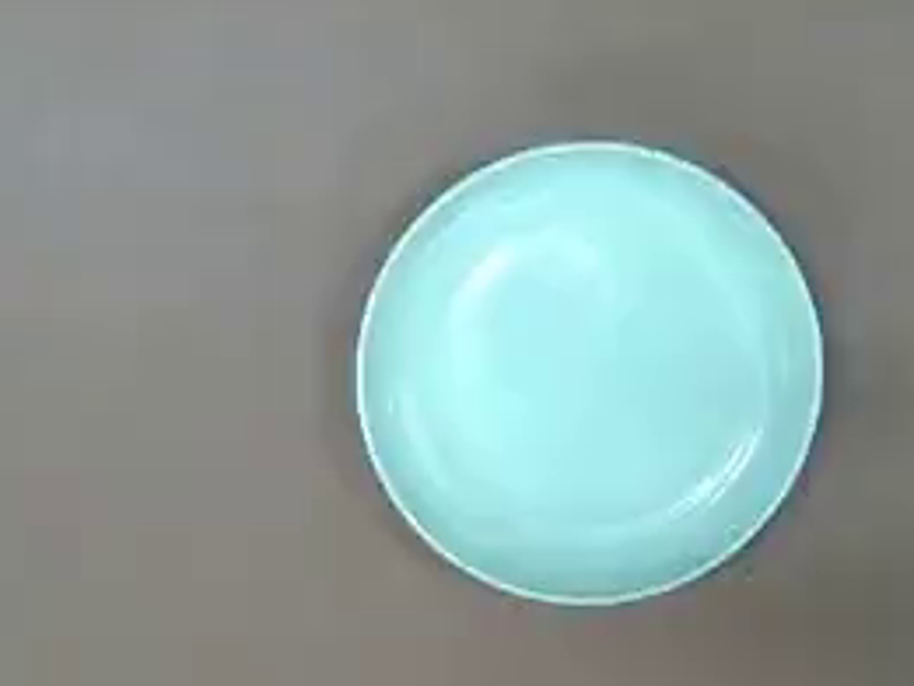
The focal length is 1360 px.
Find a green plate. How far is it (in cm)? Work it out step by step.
Location: (593, 330)
Opposite edges: (358, 372), (821, 372)
Size in the image = 821 - 358 = 463 px
True size: about 20.1 cm
Distance = focal length * true size / size in the image = 1360 * 20.1 / 463 = 59.0 cm
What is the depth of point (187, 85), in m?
0.60
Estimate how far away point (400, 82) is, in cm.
59.6
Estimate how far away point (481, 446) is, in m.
0.61
